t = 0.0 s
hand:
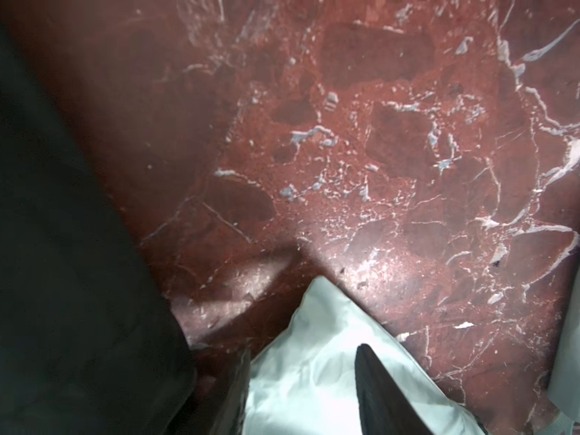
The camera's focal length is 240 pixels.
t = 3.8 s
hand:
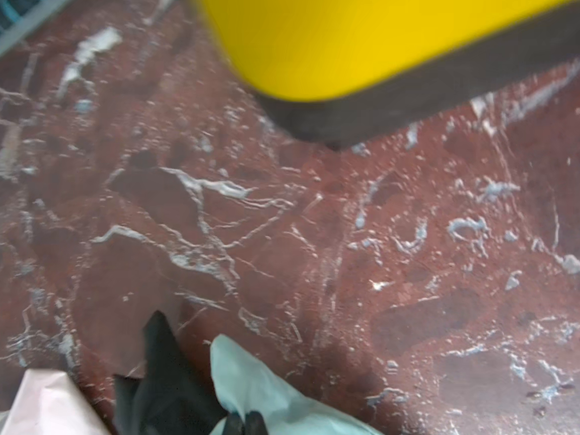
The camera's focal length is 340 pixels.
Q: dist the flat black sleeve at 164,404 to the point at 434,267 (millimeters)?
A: 147
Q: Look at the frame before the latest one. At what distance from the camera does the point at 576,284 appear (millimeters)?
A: 165
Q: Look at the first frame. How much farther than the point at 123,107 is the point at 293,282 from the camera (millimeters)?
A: 32
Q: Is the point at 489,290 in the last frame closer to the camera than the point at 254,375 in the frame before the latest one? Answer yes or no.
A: No.
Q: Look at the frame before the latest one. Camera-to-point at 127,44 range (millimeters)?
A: 82
